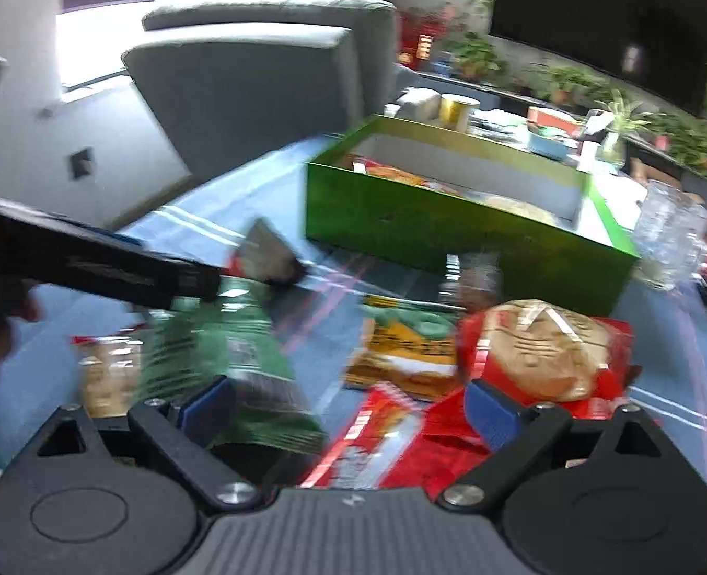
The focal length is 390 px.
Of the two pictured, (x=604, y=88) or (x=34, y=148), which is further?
(x=604, y=88)

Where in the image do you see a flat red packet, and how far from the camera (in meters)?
(388,448), 0.153 meters

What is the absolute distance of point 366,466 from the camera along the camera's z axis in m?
0.15

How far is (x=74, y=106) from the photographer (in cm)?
78.1

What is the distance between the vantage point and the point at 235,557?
40 millimetres

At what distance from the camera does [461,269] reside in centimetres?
25.2

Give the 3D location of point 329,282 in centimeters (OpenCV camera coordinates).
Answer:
(-1.7, -0.4, 27.5)

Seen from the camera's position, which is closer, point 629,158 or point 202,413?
point 202,413

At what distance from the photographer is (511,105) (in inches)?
77.89

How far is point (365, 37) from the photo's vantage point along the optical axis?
567mm

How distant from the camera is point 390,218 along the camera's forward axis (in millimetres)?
283

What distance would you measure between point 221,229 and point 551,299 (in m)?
0.28

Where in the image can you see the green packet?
(242,359)

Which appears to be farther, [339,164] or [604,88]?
[604,88]

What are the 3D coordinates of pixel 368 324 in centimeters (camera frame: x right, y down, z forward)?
(0.9, 2.1, 22.4)

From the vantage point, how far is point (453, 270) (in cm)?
25.7

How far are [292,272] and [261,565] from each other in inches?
9.04

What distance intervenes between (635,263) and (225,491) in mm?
288

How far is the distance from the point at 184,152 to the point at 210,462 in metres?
0.98
